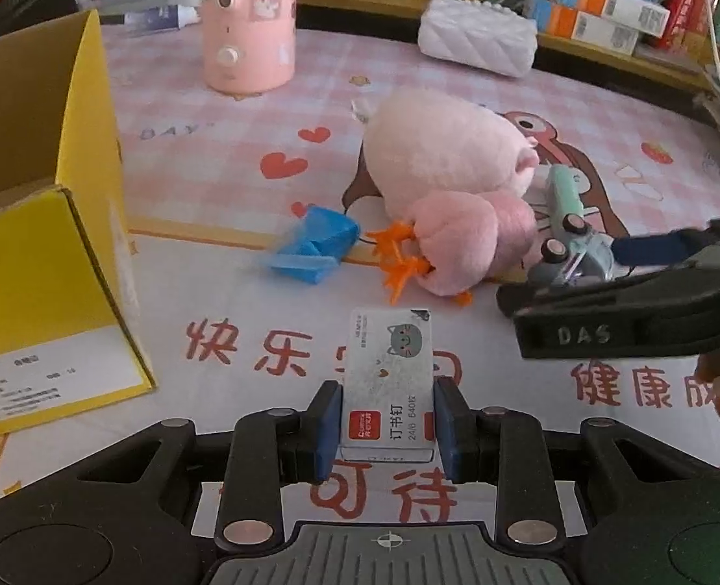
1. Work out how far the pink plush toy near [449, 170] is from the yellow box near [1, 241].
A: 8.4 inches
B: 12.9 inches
A
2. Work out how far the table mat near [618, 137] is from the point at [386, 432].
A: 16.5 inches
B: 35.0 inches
A
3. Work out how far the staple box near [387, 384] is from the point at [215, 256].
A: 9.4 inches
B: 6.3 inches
B
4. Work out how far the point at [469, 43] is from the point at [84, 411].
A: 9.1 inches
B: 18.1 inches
B
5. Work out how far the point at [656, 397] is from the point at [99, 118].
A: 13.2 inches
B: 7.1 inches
A
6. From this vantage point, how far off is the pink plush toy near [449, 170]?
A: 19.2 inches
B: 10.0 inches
B
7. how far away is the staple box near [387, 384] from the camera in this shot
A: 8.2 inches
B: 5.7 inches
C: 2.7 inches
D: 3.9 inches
B
